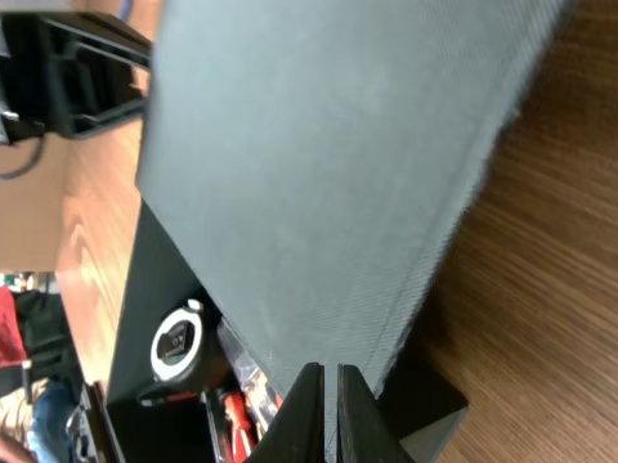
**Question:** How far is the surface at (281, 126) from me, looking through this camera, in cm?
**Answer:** 15.0 centimetres

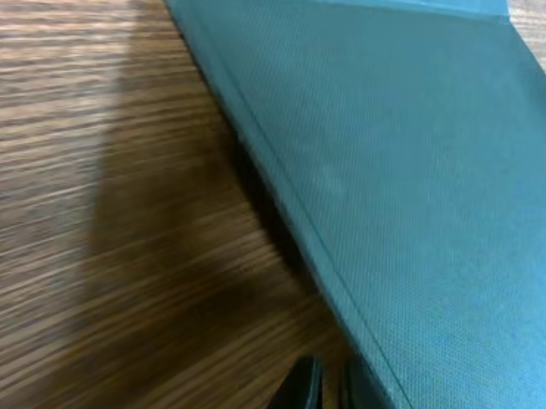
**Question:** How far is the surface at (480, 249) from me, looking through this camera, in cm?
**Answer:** 13.8 centimetres

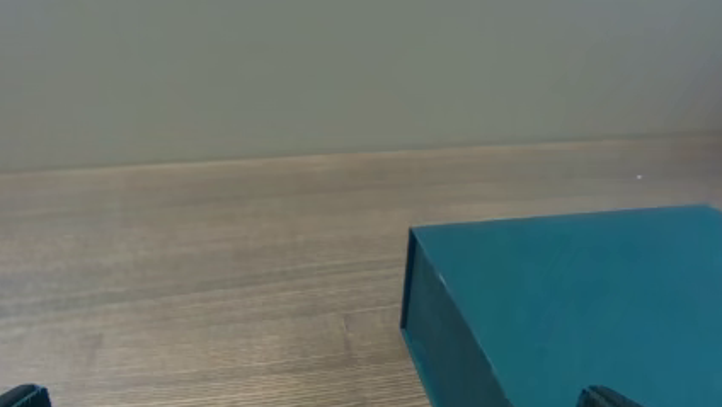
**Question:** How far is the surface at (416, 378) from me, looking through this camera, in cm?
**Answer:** 33.7 centimetres

